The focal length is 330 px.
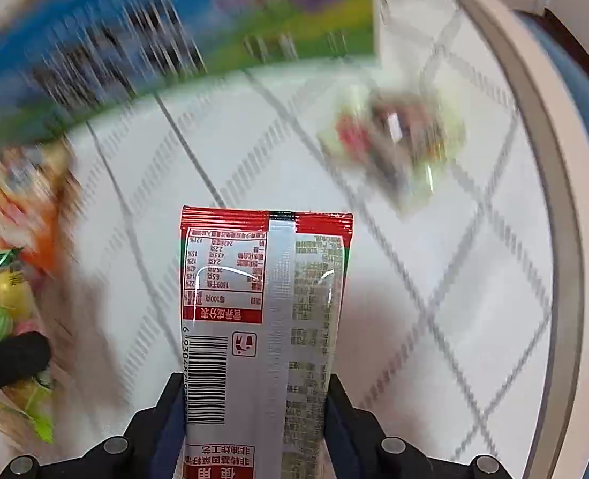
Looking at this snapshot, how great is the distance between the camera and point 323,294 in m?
0.102

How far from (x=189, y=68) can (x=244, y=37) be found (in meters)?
0.053

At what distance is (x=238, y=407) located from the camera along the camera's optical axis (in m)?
0.092

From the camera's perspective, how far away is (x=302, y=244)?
0.104 meters

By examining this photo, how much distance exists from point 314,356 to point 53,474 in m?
0.085

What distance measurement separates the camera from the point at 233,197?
214 mm

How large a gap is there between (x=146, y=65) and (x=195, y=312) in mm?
216

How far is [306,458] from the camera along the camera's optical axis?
91mm

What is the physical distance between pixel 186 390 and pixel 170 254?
0.443 feet

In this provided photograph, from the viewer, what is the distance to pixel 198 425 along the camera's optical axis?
8.9 centimetres

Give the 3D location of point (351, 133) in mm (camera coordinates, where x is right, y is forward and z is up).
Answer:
(39, 211, 72)

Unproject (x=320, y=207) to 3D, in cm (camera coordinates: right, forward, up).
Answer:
(1.6, 20.2, 2.0)

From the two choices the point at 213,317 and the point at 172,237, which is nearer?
the point at 213,317

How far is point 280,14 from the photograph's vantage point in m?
0.189

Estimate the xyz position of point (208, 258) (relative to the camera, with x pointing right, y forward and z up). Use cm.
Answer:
(-2.7, 10.0, -0.6)

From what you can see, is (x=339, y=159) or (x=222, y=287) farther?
(x=339, y=159)

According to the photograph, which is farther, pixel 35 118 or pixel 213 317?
pixel 35 118

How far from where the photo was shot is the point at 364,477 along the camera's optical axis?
0.060 metres

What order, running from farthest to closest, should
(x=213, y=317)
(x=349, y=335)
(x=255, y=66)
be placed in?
1. (x=255, y=66)
2. (x=349, y=335)
3. (x=213, y=317)

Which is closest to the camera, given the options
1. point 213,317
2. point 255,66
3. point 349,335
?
point 213,317

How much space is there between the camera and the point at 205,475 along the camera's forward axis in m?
0.085
